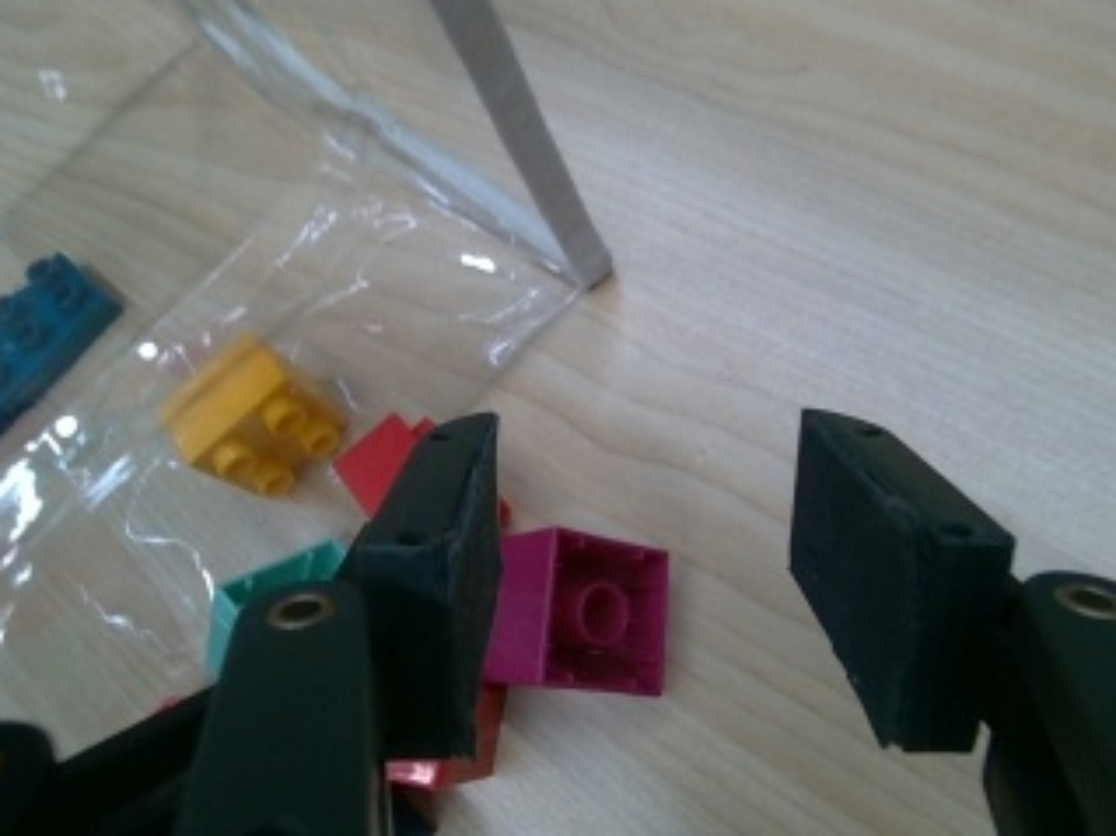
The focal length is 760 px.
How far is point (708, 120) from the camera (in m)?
0.220
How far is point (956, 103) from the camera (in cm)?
20.5
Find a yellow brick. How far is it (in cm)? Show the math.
Location: (250, 418)
Opposite edges: (204, 373), (299, 476)
Size in pixels = √((299 − 204)² + (476 − 373)²) = 140 px
Real size ≈ 3.6 cm
Depth = focal length × real size ÷ size in pixels = 760 × 3.6 ÷ 140 = 19.5 cm
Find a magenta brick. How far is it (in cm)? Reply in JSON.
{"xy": [585, 610], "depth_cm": 16.0}
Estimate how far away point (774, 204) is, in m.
0.206
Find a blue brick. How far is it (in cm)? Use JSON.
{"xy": [8, 355], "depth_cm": 23.7}
